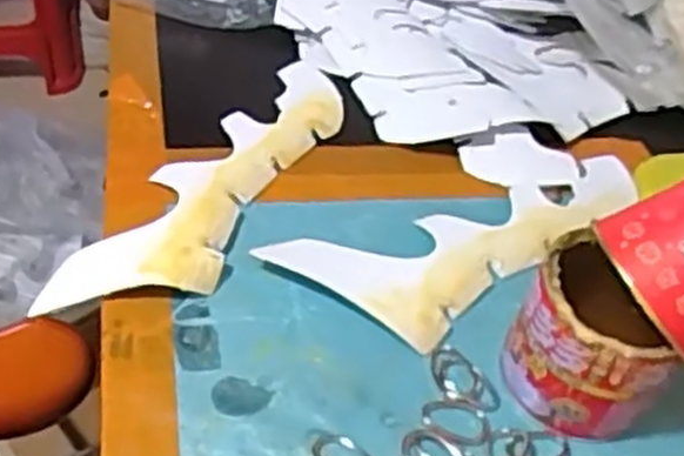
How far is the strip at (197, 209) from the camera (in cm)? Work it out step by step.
Opposite edges: (39, 316), (302, 61)
Real size ≈ 19.6 cm
Size in pixels = √((302 − 39)² + (316 − 61)²) = 366 px
Focal length ≈ 930 px
Depth = focal length × real size ÷ size in pixels = 930 × 19.6 ÷ 366 = 49.8 cm
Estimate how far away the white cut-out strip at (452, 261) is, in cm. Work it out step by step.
Opposite edges: (251, 254), (637, 194)
Real size ≈ 20.8 cm
Size in pixels = √((637 − 251)² + (254 − 194)²) = 391 px
Depth = focal length × real size ÷ size in pixels = 930 × 20.8 ÷ 391 = 49.5 cm
